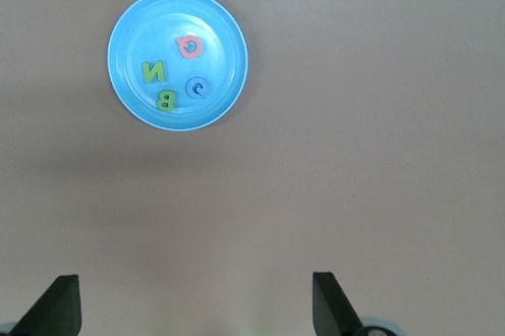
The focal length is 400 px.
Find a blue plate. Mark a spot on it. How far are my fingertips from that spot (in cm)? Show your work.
Where the fingertips would meet: at (196, 280), depth ~ 16.4 cm
Blue plate: at (177, 48), depth ~ 57.1 cm
Ahead = object depth - fingertip depth = 57.1 - 16.4 = 40.7 cm
Right of the fingertips ~ -5.4 cm
Down from the fingertips ~ -18.8 cm
Total distance = sqrt(ahead**2 + right**2 + down**2) = sqrt(40.7**2 + (-5.4)**2 + (-18.8)**2) = 45.2 cm
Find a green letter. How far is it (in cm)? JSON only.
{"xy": [153, 71], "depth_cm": 57.4}
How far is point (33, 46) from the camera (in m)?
0.573
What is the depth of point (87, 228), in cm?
64.8
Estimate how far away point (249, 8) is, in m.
0.561
